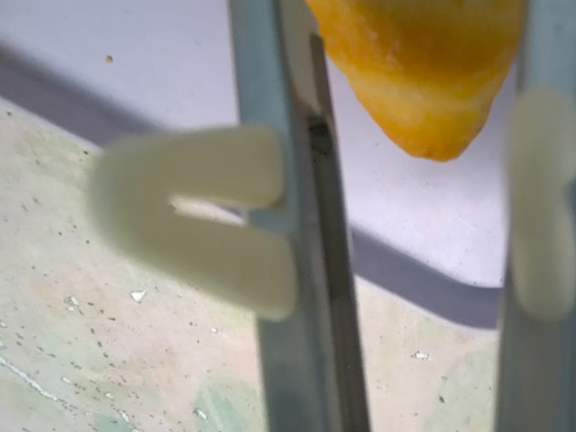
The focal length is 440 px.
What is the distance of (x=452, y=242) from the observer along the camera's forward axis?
0.137 metres

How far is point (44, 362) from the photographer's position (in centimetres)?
23.9

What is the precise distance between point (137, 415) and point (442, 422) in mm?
146

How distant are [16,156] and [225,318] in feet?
0.286

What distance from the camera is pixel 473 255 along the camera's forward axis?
136 mm

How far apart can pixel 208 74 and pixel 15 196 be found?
9.5 centimetres

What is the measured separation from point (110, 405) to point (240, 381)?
7.1 cm

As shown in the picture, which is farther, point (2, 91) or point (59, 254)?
point (59, 254)

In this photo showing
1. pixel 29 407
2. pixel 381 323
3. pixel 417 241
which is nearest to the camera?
pixel 417 241

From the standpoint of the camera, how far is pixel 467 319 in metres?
0.138

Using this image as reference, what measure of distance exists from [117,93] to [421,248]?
0.104m

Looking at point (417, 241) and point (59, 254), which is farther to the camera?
point (59, 254)

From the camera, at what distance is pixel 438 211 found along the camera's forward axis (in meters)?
0.135

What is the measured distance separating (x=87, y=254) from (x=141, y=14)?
0.093 metres

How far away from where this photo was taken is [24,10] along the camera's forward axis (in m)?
0.157

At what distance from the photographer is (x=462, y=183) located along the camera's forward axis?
0.128m

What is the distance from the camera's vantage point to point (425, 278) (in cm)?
14.4

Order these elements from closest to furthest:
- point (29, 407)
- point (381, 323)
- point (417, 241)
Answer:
1. point (417, 241)
2. point (381, 323)
3. point (29, 407)

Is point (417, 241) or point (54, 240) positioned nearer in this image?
point (417, 241)

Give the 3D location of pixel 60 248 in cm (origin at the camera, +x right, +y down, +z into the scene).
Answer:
(-8.1, 1.2, 20.2)

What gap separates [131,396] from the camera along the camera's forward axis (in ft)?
0.762

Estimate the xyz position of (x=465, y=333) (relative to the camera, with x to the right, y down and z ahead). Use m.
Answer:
(0.065, 0.041, 0.154)

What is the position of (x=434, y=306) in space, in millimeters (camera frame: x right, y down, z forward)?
(49, 29, 140)
